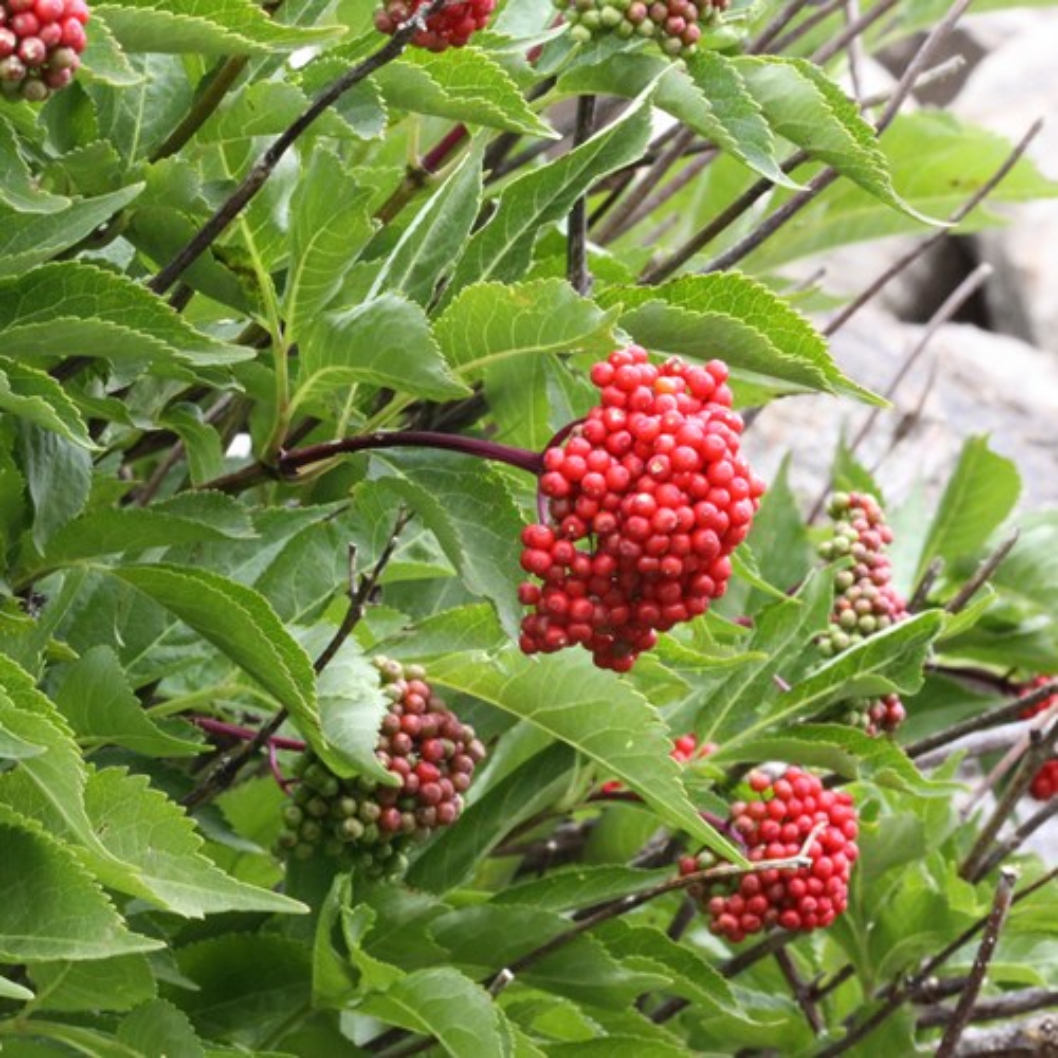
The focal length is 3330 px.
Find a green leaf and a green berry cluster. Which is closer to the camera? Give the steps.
Green leaf: pixel (578, 724), depth: about 63.2 cm
Green berry cluster: pixel (862, 597), depth: about 77.6 cm
Depths: 63.2 < 77.6
Answer: green leaf
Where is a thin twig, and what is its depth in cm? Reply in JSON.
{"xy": [936, 235], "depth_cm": 87.5}
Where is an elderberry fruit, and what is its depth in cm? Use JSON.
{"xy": [637, 511], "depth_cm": 57.1}
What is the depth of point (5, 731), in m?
0.55
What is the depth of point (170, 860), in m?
0.58
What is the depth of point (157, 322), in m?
0.59
